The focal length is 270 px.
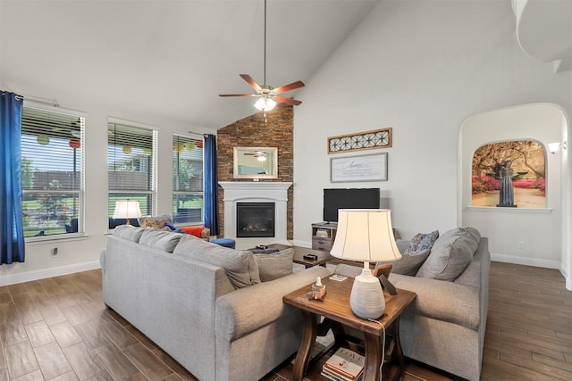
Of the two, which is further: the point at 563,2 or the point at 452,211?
the point at 452,211

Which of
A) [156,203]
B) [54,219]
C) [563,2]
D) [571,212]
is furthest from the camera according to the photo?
[156,203]

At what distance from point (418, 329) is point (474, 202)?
445 centimetres

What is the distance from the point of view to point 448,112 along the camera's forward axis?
430cm

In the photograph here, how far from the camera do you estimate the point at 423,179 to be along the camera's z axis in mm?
4547

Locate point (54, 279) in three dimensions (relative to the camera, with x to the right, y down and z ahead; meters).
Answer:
(-3.33, 1.28, 3.87)

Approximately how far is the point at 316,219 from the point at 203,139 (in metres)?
3.12

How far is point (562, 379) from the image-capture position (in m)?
1.82

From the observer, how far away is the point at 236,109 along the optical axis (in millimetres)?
5852

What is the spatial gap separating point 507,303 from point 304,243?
3683mm

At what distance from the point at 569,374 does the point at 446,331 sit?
993 mm

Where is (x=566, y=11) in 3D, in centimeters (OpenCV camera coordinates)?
(220, -141, 211)

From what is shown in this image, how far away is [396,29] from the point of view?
16.0 ft

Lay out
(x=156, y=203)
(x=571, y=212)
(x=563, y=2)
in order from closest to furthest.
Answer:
(x=563, y=2)
(x=571, y=212)
(x=156, y=203)

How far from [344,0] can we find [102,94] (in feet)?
14.0

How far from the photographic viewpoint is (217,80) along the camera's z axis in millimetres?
4910

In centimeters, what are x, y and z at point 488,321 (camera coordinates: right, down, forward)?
(197, 128, 263)

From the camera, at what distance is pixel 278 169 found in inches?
247

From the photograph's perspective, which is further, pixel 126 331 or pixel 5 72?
pixel 5 72

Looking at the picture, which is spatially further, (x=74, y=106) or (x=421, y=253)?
(x=74, y=106)

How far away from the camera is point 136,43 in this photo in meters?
3.69

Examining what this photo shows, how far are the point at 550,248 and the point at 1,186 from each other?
26.8ft

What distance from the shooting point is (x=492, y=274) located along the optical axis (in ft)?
13.4
